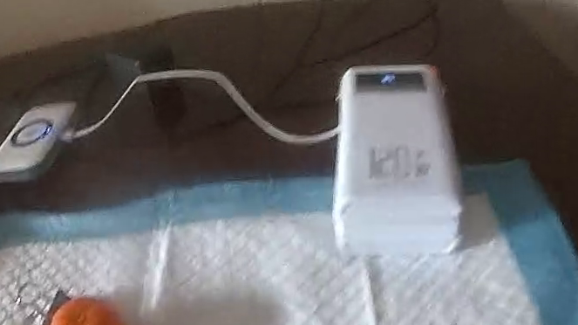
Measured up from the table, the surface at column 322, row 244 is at 0.0 in.
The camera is 8.8 in above the table.
